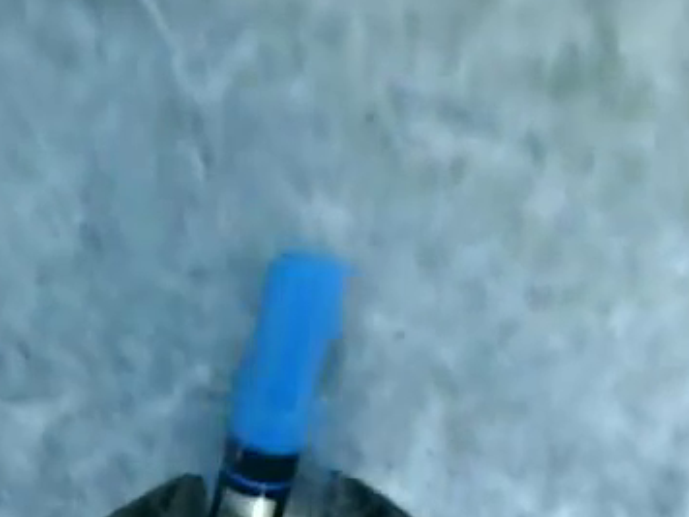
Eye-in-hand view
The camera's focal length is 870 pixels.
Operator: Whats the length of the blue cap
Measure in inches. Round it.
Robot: 1
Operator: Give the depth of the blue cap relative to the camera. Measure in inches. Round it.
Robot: 5
